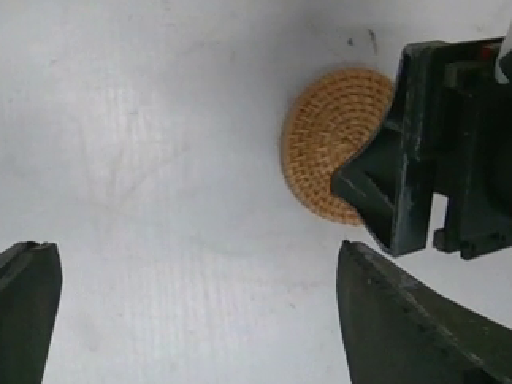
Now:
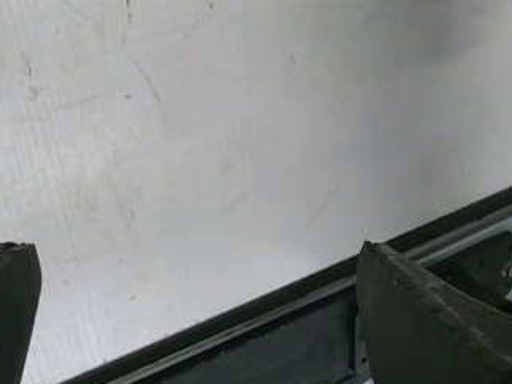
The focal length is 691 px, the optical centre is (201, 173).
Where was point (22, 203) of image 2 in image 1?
[265, 218]
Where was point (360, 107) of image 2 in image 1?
out of view
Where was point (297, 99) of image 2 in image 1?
out of view
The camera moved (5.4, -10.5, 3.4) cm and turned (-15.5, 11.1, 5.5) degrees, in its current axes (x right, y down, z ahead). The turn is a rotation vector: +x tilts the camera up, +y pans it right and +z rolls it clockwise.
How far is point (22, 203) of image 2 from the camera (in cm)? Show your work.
In image 1: (265, 218)
Lens distortion: small
Without the rotation = (265, 218) rotated by (15.5, -11.1, -5.5) degrees = (125, 29)
Shift in y = 29 - 203 = -174 px
Pixels from centre = 29 - 173 = -144 px
Depth = (focal length * move down - pixels from centre * move ahead) / shift = (691 * (-10.5) - (-144) * 3.4) / (-174) = (-7255.5 - (-489.6)) / (-174) = -6765.9 / (-174) = 38.9 cm
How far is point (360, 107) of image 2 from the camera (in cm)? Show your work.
In image 1: out of view, so can't triangulate
Estimated depth ~ 48.9 cm
